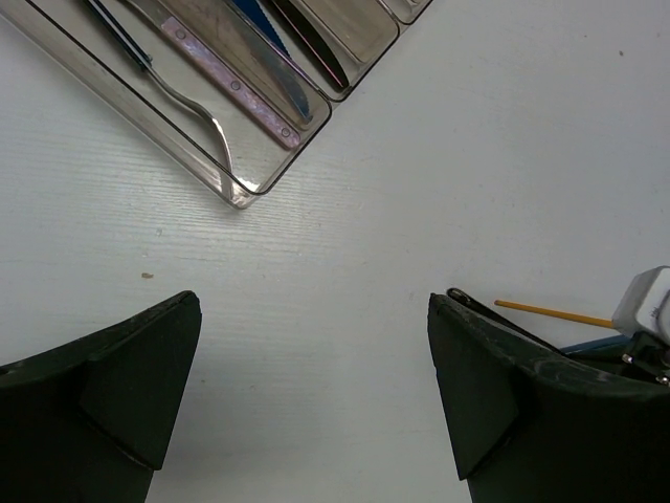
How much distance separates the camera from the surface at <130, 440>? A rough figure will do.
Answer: roughly 99 mm
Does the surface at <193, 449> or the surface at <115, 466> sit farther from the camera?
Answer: the surface at <193, 449>
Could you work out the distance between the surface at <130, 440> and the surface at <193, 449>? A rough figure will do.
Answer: roughly 197 mm
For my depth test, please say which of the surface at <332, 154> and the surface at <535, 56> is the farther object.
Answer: the surface at <535, 56>
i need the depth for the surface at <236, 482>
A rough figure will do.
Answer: roughly 282 mm
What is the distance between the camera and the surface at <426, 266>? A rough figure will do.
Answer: roughly 344 mm
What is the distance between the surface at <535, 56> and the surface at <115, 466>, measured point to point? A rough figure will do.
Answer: roughly 466 mm
